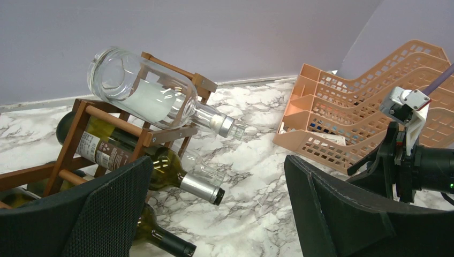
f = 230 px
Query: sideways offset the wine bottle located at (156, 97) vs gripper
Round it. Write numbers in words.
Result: Left ten centimetres
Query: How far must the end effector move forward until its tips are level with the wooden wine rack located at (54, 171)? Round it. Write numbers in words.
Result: Nine centimetres
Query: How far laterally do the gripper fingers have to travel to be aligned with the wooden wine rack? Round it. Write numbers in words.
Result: Left twenty-five centimetres
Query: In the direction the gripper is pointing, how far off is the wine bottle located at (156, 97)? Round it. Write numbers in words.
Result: Nineteen centimetres
